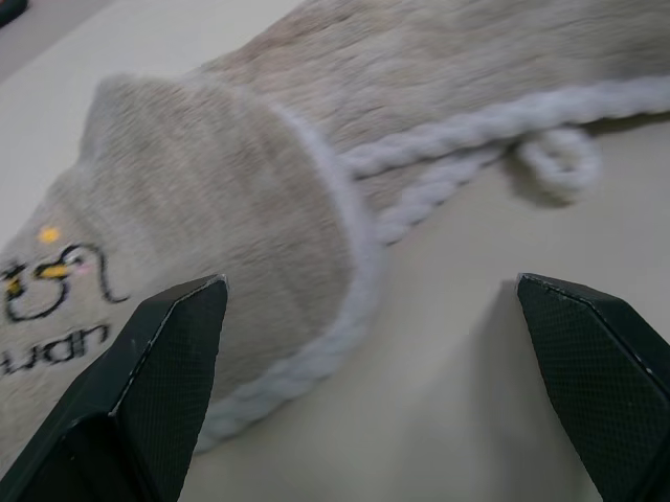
Input: Does the spot at pixel [431, 414] lie farther from the camera than the spot at pixel [131, 215]?
Output: no
Input: Which sits further from the lens, the spot at pixel [535, 198] or the spot at pixel [397, 39]?
Output: the spot at pixel [397, 39]
Input: what depth is the spot at pixel [434, 141] at
Output: 4.7 inches
Input: camera to the spot at pixel [600, 86] distance pls
Output: 4.4 inches
Input: How far is the spot at pixel [351, 310] from where the picture was taken?
Output: 4.1 inches
Input: Roughly how far is the spot at pixel [431, 414] from the spot at pixel [535, 198] in the actual scene?
Output: 2.4 inches
